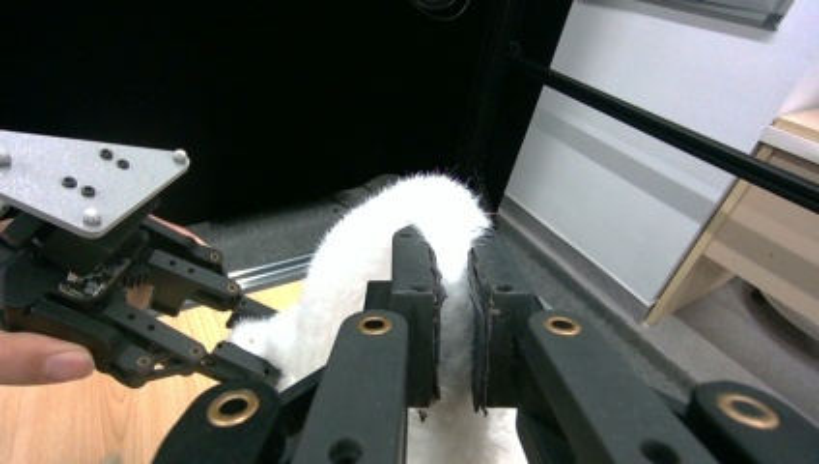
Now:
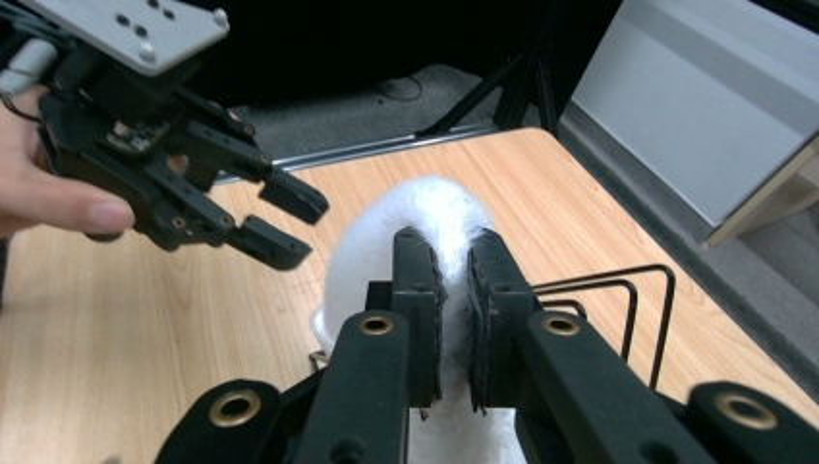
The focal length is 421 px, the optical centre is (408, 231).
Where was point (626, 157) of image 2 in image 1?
[564, 246]
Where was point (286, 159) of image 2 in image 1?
[246, 270]
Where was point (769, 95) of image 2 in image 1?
[666, 190]
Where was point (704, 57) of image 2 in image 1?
[610, 160]
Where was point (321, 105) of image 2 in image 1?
[279, 216]
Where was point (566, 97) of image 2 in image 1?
[500, 194]
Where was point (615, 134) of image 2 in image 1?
[551, 226]
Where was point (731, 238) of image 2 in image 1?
[667, 315]
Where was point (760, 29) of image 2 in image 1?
[646, 139]
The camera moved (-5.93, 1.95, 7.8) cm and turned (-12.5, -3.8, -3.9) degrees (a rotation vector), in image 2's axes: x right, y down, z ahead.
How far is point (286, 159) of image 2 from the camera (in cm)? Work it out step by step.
Match in image 1: (246, 270)
Lens distortion: small
Corrected for the turn = (246, 270) rotated by (12.5, 3.8, 3.9) degrees = (277, 168)
Shift in x = 277 − 286 = -9 px, too small to triangulate
Depth by eye ≈ 135.8 cm
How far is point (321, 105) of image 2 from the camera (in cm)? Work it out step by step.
Match in image 1: (279, 216)
Lens distortion: small
Corrected for the turn = (279, 216) rotated by (12.5, 3.8, 3.9) degrees = (310, 115)
Shift in x = 310 − 321 = -11 px
Pixels from centre = 310 − 408 = -98 px
Depth = (focal length × move right − pixels from centre × move ahead) / shift = (421 × (-5.93) − (-98) × 7.8) / (-11) = (-2496.53 − (-764.4)) / (-11) = -1732.13 / (-11) = 157.5 cm
